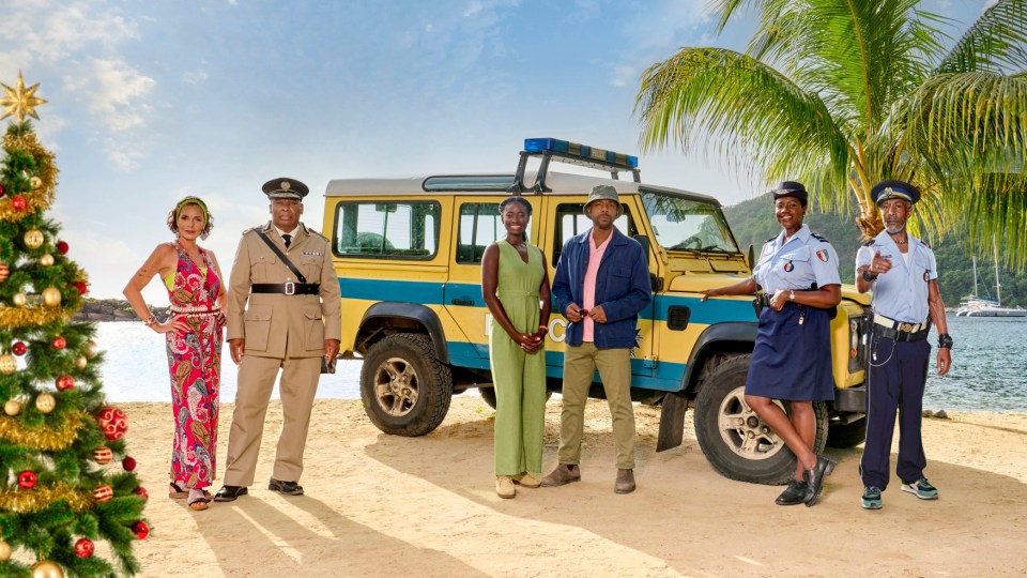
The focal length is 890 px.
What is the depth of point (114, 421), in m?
3.89
